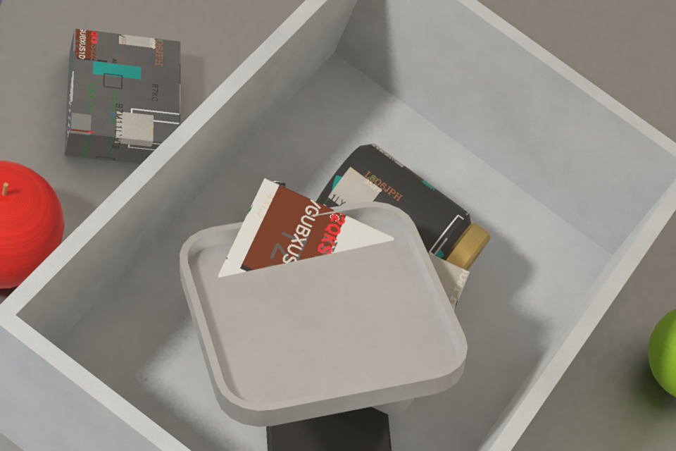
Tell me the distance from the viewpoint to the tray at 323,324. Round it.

approximately 89 cm

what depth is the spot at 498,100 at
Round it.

approximately 107 cm

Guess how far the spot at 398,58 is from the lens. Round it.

approximately 110 cm

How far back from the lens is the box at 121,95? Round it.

approximately 104 cm

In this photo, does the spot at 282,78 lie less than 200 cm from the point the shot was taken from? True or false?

true

